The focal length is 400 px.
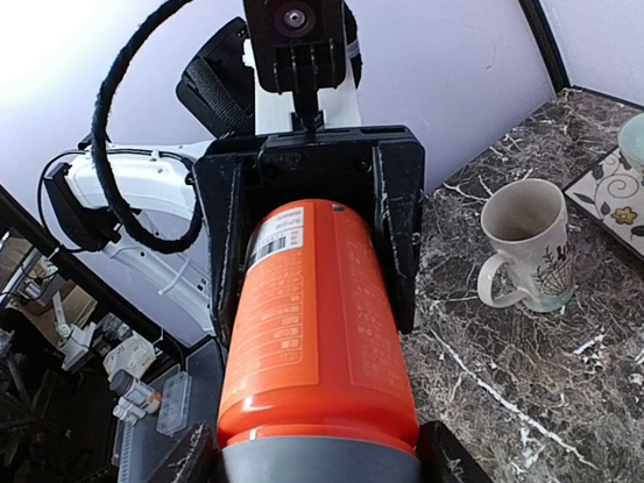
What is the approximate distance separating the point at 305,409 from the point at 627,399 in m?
0.391

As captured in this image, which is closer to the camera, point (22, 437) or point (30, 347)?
point (22, 437)

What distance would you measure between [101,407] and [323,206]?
10.437ft

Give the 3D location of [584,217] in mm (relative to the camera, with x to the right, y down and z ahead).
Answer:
(360, -33, 466)

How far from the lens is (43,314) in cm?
126.6

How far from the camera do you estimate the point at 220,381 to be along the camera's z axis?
685mm

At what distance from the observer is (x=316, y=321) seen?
0.306 ft

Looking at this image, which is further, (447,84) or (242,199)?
(447,84)

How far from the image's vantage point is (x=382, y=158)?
154 mm

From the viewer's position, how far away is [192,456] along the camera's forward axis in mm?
75

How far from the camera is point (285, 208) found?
14.2cm

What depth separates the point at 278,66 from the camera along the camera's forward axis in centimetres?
14.1

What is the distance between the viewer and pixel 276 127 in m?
0.186

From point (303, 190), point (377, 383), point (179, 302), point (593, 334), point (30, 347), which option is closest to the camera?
point (377, 383)

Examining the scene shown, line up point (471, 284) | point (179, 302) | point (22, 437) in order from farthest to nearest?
point (22, 437)
point (471, 284)
point (179, 302)

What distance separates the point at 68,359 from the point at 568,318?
55.58 inches

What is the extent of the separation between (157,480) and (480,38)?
0.798 metres

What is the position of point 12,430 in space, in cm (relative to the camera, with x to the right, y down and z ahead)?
(-244.8, 150.0, 224.8)

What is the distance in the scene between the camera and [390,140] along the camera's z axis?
16.4 centimetres

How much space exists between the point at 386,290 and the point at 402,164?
0.177ft

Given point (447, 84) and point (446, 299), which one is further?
point (447, 84)

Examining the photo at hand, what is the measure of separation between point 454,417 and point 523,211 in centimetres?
24.1

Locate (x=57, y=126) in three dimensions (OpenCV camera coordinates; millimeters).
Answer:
(-445, -195, 552)
